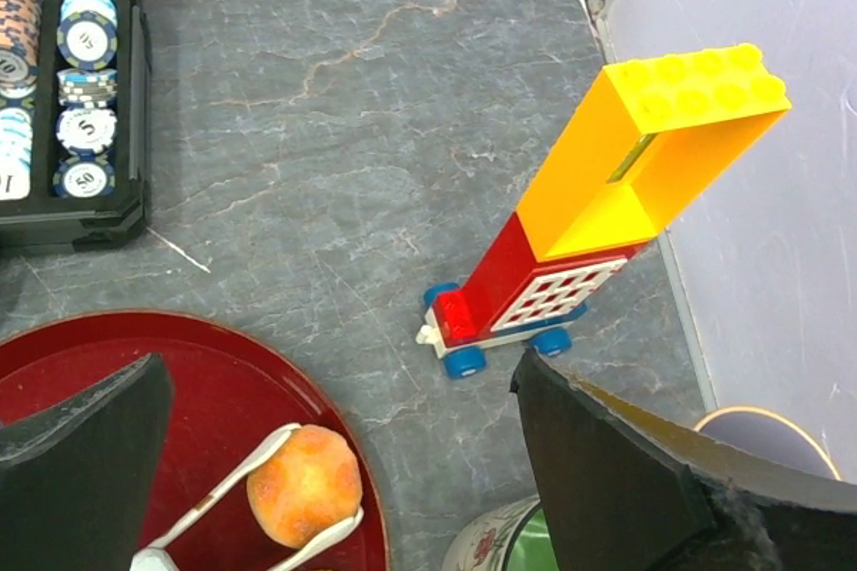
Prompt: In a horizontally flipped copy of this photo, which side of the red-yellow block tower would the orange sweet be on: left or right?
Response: Right.

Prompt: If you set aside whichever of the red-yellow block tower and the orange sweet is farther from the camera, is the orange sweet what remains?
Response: No.

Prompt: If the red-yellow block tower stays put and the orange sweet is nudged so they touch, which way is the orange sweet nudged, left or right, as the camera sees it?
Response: Right.

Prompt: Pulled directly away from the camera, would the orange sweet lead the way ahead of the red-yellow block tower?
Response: Yes.

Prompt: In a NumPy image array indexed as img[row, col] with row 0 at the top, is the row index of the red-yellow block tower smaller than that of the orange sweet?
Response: Yes.

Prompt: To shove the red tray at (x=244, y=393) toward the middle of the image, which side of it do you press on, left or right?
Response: Left.

